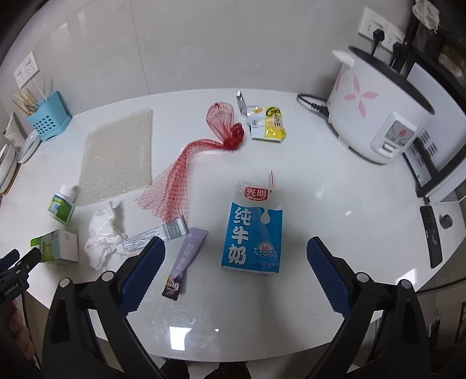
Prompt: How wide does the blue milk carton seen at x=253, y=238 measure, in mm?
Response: In reality, the blue milk carton seen at x=253, y=238 is 62 mm wide.

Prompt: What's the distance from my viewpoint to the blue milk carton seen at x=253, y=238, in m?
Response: The distance from the camera to the blue milk carton seen at x=253, y=238 is 0.20 m.

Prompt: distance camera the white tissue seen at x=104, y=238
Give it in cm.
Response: Measured from the camera, the white tissue seen at x=104, y=238 is 21 cm away.

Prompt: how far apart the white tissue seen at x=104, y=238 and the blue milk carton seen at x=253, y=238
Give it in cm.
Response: Straight-line distance, the white tissue seen at x=104, y=238 to the blue milk carton seen at x=253, y=238: 22 cm.

